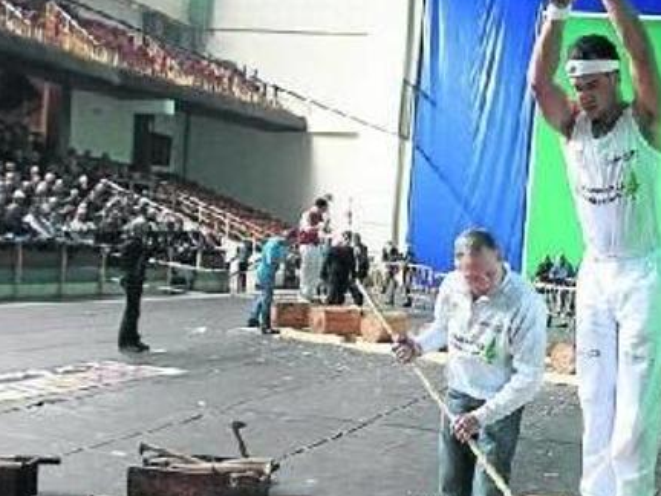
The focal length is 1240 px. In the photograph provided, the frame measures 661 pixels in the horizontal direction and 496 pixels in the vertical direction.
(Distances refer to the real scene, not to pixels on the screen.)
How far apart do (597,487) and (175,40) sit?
121ft

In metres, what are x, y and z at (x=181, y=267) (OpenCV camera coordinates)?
(-3.21, 0.41, 27.21)

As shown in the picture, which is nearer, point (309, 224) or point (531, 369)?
point (531, 369)

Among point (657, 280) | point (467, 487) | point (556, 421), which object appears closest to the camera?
point (657, 280)

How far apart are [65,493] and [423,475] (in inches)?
86.7

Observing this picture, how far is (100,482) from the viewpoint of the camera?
6.93 meters

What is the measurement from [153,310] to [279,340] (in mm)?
5054

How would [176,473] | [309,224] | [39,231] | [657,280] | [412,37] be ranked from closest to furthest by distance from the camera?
[657,280] < [176,473] < [309,224] < [39,231] < [412,37]

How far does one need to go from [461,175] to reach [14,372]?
2138 cm

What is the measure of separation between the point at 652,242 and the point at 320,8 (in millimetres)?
34055

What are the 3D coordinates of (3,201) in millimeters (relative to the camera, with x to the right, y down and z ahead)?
(-5728, -824, 22442)

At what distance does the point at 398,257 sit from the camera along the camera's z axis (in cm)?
3095

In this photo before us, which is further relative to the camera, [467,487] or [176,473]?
[176,473]

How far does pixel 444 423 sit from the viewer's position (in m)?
4.95

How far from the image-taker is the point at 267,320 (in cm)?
1726

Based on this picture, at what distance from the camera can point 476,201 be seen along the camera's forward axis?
31.2 meters

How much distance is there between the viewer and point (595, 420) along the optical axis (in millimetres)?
4319

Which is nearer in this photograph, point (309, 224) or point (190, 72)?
point (309, 224)

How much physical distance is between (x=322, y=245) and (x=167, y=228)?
7.44 metres

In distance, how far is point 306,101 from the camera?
126ft

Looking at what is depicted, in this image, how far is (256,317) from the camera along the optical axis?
17.8m

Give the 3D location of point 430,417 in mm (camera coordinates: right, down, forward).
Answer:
(827, 1395, 10167)

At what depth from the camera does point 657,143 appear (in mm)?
4180
